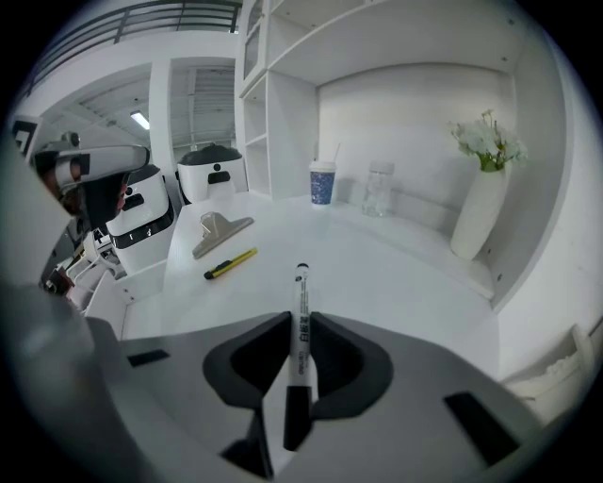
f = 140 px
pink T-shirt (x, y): not in frame
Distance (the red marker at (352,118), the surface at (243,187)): not in this picture
farther object (the clip | the surface at (412,264)): the clip
